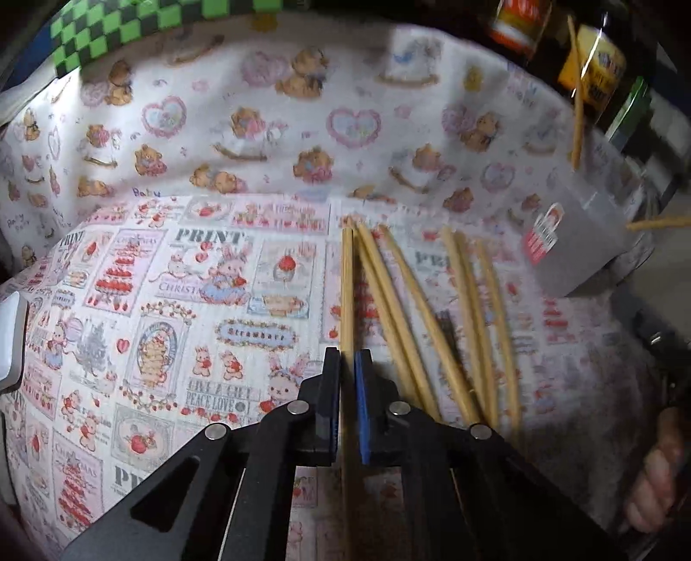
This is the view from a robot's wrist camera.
- How far into the scene is the spot at pixel (x=200, y=281), counting from the camera (centimeters)?
- The depth is 14.7 cm.
- What is the depth value of the spot at pixel (x=222, y=401) (centimeters)?
- Looks like 11.4 cm.
- What depth would a depth sensor at the camera report for the spot at pixel (x=520, y=325) (centimeters)?
- I'd say 16.8 cm.
- Give the 3D distance separating the spot at pixel (x=457, y=447) and the spot at pixel (x=520, y=325). (in centimeters)
- Somewhere around 14.8 cm.
- Between the spot at pixel (x=457, y=447) and the spot at pixel (x=477, y=372), which is at greater depth?
- Probably the spot at pixel (x=477, y=372).
- If I'm looking through this camera, how far away is the spot at pixel (x=310, y=66) (centimeters)?
- Roughly 11.4 cm.
- Between the spot at pixel (x=477, y=372) and the spot at pixel (x=387, y=469), how far is it (centimeters)?
- About 7.7 cm, straight-line.
